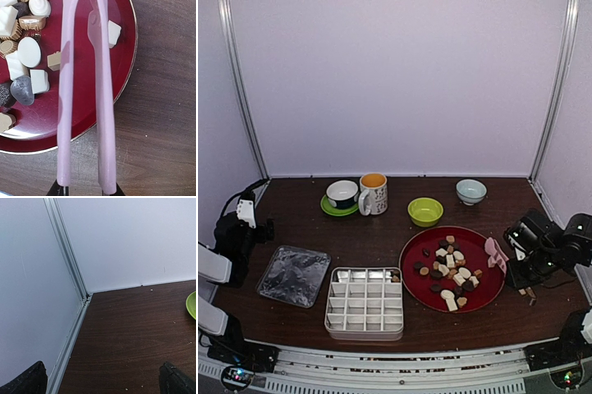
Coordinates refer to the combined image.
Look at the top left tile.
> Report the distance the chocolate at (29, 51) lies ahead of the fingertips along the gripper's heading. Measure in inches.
About 4.5 in.
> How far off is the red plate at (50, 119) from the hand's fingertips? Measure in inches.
About 4.3 in.
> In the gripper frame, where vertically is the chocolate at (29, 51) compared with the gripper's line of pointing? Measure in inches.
2.6 in up.
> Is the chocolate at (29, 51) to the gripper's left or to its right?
Left.
